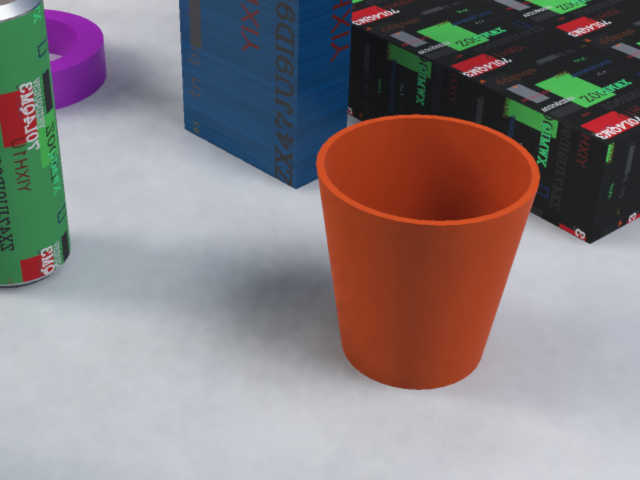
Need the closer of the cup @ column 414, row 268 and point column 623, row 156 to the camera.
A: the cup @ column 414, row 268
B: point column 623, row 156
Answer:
A
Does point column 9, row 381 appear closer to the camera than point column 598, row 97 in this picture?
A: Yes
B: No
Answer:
A
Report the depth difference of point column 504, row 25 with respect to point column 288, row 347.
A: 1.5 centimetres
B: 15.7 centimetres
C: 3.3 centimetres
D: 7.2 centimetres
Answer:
B
